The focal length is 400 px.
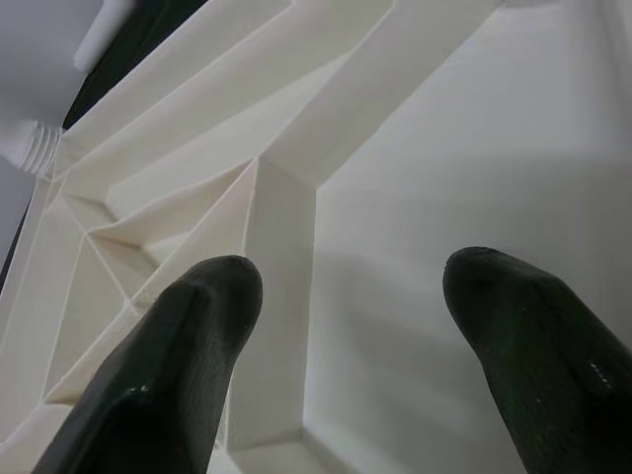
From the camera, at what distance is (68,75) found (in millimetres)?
491

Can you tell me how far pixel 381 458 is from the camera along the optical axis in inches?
4.29

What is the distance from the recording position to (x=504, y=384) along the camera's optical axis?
0.078 m

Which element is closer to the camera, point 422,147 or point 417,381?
point 417,381

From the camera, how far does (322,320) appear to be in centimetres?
14.2

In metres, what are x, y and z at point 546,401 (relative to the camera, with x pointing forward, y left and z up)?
(0.065, -0.037, -0.027)

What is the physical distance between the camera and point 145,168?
0.289 meters

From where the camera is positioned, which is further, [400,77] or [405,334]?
[400,77]

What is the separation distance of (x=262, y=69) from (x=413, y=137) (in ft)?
0.334

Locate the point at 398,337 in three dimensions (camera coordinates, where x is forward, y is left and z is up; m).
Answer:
(0.118, -0.023, -0.030)

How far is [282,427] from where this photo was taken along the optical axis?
0.423 feet

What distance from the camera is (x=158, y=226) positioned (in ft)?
0.711

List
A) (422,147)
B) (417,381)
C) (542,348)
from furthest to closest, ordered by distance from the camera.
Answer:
(422,147) > (417,381) > (542,348)

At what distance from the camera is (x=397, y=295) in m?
0.125

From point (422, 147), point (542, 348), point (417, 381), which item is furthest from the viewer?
point (422, 147)

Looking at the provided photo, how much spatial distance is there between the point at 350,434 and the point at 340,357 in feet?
0.075

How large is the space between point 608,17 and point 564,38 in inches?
0.43

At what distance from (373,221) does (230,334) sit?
7.4 cm

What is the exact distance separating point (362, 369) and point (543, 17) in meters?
0.124

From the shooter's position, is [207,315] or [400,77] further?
[400,77]

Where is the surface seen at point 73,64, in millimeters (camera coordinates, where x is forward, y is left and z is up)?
(494, 309, 213)

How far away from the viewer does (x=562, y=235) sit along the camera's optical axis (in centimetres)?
10.2

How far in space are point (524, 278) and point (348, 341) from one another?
0.233 ft
